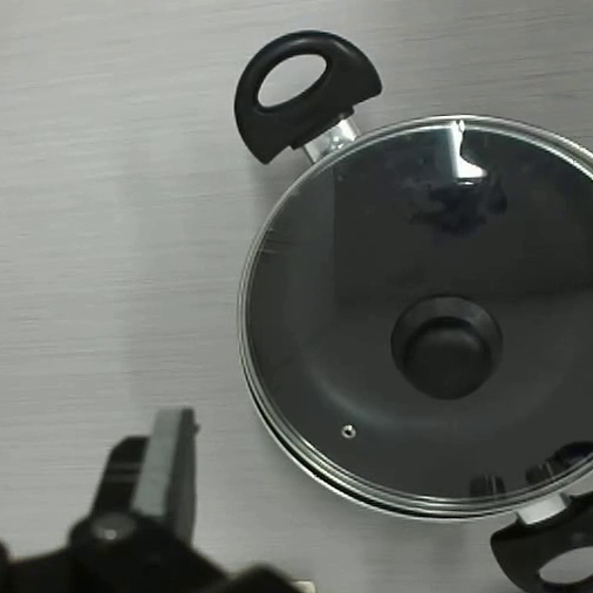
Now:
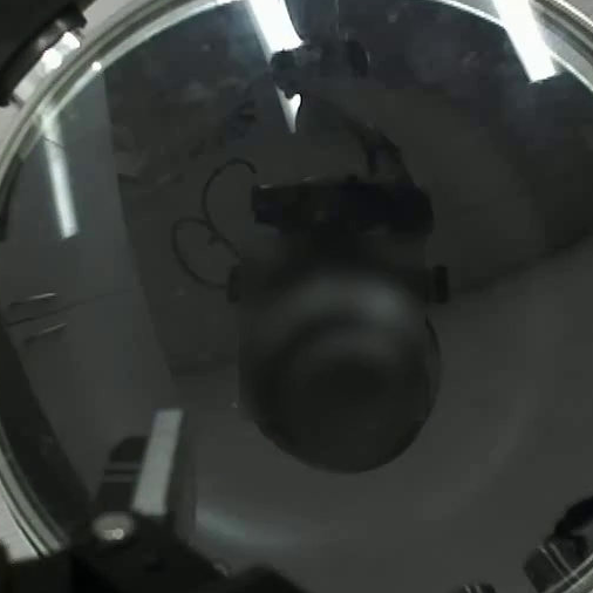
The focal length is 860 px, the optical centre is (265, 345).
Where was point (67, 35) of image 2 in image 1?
[342, 121]
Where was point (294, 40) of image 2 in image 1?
[471, 168]
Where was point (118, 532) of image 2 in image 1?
on the gripper
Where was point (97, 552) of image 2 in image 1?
on the gripper
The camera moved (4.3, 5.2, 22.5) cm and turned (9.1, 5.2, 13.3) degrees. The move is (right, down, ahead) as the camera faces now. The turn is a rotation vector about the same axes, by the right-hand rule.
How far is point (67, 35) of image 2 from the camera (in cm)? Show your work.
In image 1: (342, 121)
Lens distortion: small
With the camera's turn undone = (342, 121) rotated by (-9.1, -5.2, -13.3) degrees = (227, 259)
Parallax in y = 259 − 35 = 224 px
Pixels from centre = 259 − 345 = -86 px
Depth = (focal length × move down − pixels from centre × move ahead) ÷ parallax = (860 × 5.2 − (-86) × 22.5) ÷ 224 = (4472 − (-1935)) ÷ 224 = 6407 ÷ 224 = 28.6 cm
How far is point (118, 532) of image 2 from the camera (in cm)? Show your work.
In image 1: it moves with the camera, so can't triangulate
Estimated depth ≈ 11.4 cm
